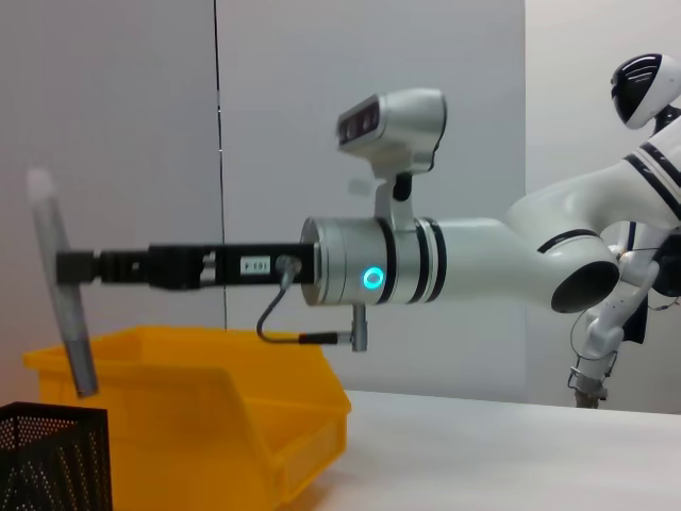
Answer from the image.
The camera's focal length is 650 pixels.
proximity winner pixel 65,203 vs pixel 321,174: pixel 65,203
pixel 548,443 camera range (mm): 621
Euclidean distance pixel 514,452 to pixel 630,465 (mm): 96
